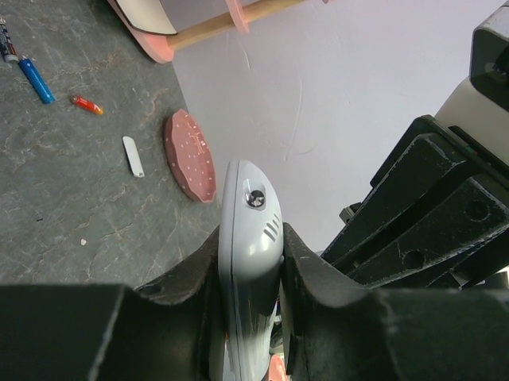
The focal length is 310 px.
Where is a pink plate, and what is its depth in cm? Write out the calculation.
Position in the image: (189, 155)
Opposite edges: (174, 113), (204, 202)
Span in the image = sqrt((204 - 174)^2 + (202 - 113)^2) = 94 px
Real span ≈ 18.3 cm
Depth = focal length * real span / span in the image = 310 * 18.3 / 94 = 60.4 cm
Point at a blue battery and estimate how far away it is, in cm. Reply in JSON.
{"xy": [36, 79], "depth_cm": 30.4}
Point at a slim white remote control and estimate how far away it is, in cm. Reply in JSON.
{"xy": [133, 157], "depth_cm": 44.6}
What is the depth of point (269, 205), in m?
0.117
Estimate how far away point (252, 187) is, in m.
0.118
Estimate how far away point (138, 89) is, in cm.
52.3
